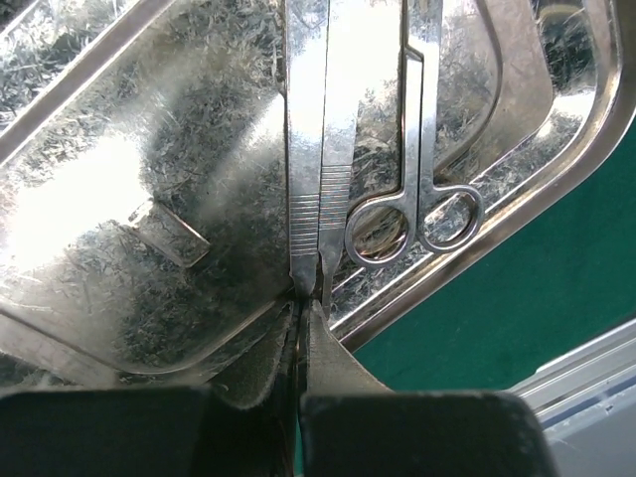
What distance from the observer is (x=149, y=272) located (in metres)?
0.125

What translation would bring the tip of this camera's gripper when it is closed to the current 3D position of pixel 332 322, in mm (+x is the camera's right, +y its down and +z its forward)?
(11, 8, 5)

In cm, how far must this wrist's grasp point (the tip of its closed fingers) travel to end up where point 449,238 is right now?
6.2

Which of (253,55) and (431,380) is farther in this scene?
(431,380)

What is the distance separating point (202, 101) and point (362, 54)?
0.046 metres

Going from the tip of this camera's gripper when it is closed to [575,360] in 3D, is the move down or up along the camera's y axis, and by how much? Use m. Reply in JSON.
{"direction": "down", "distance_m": 0.046}

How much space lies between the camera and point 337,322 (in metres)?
0.154

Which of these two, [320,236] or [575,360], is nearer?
[320,236]

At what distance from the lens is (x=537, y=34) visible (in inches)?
4.61

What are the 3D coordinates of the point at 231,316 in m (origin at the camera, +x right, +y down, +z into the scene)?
(-0.034, 0.028, 0.142)

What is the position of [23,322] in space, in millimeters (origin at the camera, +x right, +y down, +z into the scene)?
(-97, 26, 123)

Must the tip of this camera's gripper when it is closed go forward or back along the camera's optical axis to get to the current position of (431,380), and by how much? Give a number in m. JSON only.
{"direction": "forward", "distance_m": 0.045}

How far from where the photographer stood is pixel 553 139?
0.454 feet

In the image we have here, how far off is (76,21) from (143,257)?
0.065m

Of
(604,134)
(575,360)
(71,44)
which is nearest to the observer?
(71,44)

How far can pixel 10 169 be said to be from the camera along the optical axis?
0.100 meters

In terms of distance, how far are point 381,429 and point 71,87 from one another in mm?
107

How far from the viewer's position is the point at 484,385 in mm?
208

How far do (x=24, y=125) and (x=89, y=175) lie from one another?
1.8 centimetres

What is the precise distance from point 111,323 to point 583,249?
196 millimetres

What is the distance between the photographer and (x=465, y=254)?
154 millimetres

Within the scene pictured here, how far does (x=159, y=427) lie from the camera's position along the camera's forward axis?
31 mm

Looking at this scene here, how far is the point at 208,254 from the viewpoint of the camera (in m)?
0.127

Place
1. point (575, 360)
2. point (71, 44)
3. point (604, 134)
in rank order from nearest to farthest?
1. point (71, 44)
2. point (604, 134)
3. point (575, 360)

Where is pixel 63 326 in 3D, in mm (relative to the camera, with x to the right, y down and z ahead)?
(-87, 28, 128)

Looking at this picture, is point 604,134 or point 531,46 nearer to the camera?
point 531,46

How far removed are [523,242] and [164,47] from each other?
149 mm
